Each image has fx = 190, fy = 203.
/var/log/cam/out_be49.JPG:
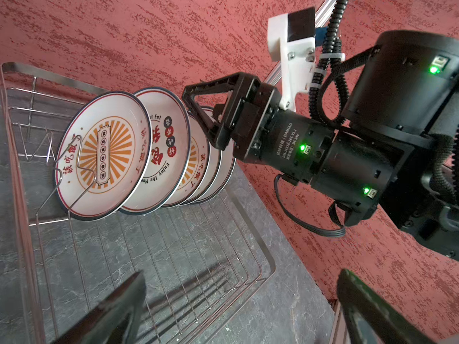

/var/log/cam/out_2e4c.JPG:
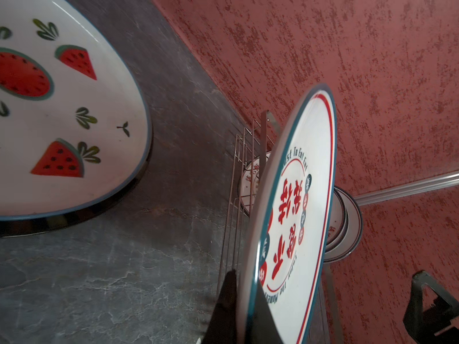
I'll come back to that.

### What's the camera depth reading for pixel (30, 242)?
approximately 16.8 centimetres

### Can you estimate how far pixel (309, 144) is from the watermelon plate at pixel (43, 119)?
approximately 22.8 centimetres

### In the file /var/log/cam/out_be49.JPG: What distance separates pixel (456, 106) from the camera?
approximately 11.1 centimetres

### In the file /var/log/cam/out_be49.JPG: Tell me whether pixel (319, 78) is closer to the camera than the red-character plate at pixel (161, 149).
yes

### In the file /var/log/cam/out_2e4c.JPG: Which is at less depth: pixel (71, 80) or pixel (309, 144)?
pixel (309, 144)

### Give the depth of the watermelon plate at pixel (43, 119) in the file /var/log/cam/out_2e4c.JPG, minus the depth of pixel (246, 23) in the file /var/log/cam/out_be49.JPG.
-36.5 centimetres

